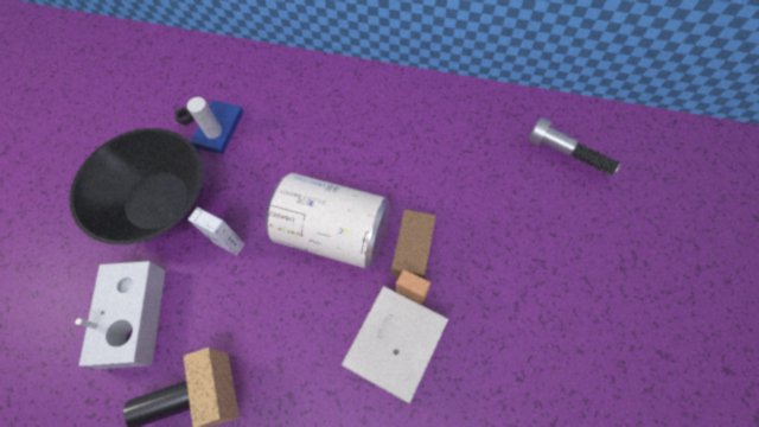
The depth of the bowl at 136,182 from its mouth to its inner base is 0.042m.
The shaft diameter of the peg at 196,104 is 0.020m.
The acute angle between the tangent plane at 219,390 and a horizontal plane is 88 degrees.
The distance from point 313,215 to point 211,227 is 0.098m.
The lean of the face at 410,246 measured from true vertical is 90 degrees.
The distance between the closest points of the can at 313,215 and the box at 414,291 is 0.032m.
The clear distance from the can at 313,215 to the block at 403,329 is 0.025m.
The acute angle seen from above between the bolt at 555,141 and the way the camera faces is 53 degrees.
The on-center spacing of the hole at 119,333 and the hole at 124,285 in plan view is 0.047m.
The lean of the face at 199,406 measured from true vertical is 90 degrees.
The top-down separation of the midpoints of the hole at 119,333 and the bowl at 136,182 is 0.152m.
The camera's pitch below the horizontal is 66 degrees.
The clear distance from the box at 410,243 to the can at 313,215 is 0.015m.
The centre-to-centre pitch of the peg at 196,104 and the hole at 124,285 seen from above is 0.201m.
